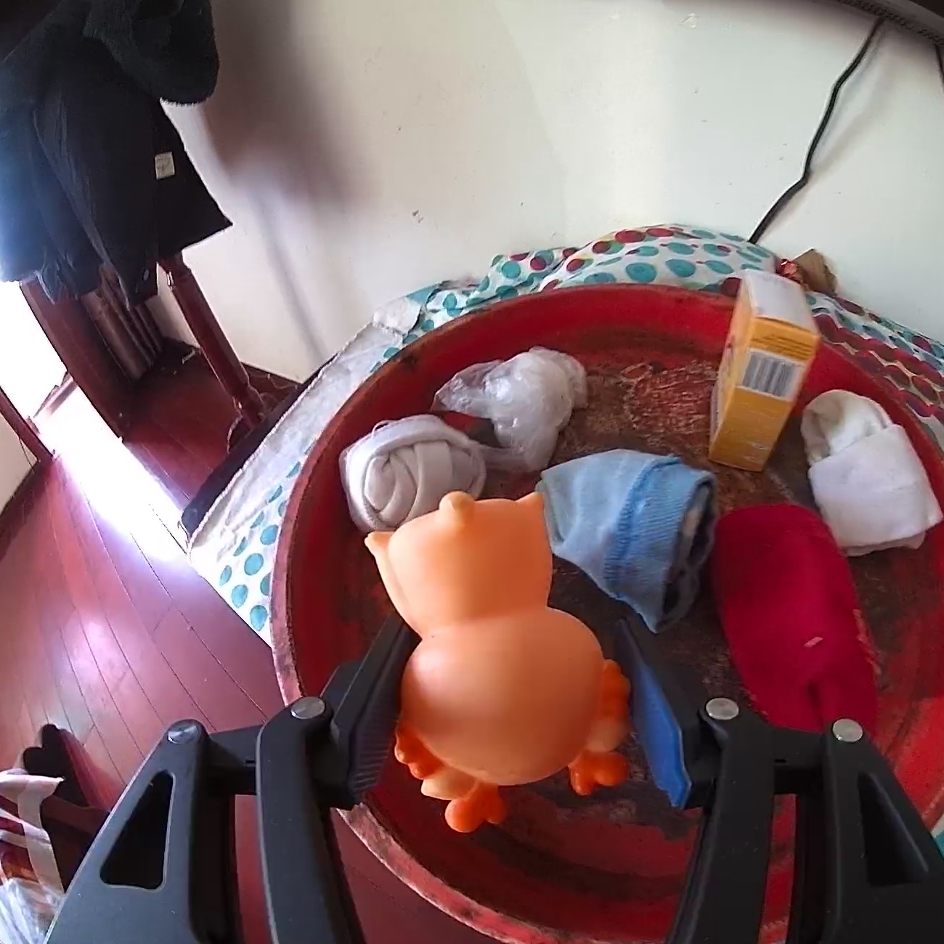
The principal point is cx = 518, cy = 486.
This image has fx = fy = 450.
Prompt: Hey, could you tell me where the grey sock roll sits relative to the gripper camera? Give me x, y, z in inches, with the axes defined as x forward, y right, z down.
Response: (6.6, -1.6, -0.4)

Prompt: Find the orange rubber toy in the camera frame (x forward, y right, z down) and report its coordinates in inches.
Response: (3.5, -0.2, 1.2)

